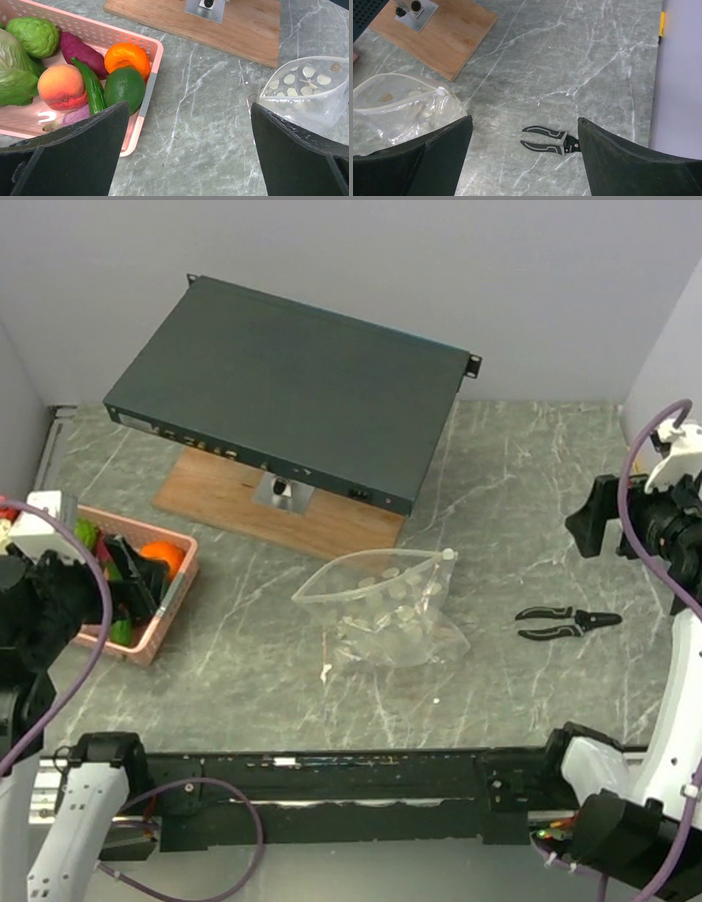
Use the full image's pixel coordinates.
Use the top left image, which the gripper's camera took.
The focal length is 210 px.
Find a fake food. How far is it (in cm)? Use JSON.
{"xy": [61, 86], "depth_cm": 32.0}
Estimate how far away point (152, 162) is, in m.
0.397
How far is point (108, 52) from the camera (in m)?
0.373
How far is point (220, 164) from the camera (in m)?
0.431
